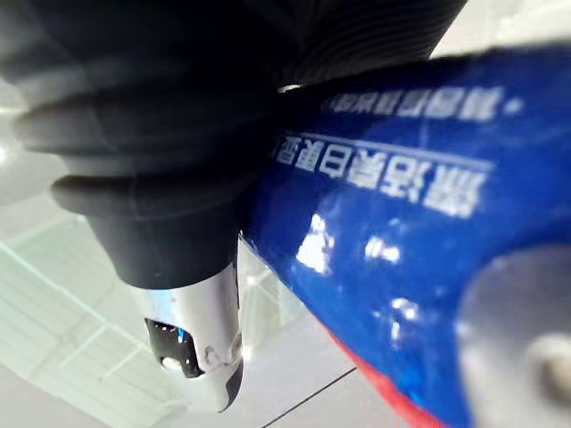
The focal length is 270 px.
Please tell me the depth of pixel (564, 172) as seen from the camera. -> 34 mm
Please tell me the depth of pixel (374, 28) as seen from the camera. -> 64 mm
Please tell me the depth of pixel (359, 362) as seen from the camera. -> 62 mm
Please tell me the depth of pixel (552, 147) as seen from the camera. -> 35 mm
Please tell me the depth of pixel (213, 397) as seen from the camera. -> 87 mm
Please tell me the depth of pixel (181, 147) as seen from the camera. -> 52 mm
